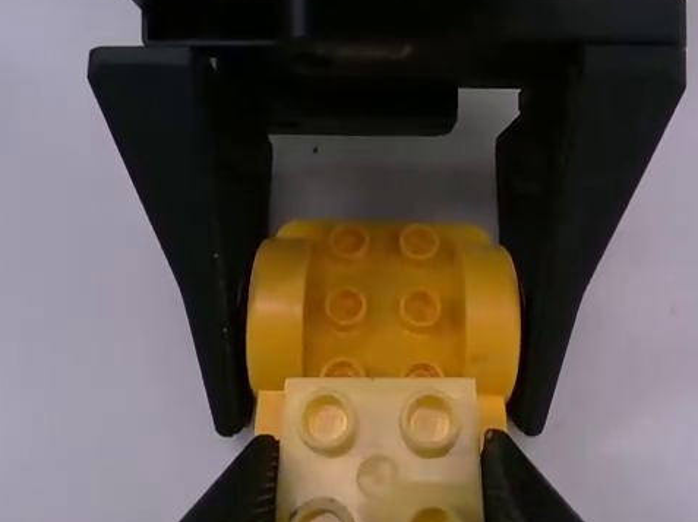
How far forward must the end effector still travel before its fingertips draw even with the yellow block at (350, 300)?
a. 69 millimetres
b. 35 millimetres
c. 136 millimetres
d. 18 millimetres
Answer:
b
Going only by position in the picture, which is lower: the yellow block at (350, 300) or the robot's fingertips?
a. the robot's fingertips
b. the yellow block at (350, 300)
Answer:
a
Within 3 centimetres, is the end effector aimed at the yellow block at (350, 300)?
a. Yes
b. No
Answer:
a
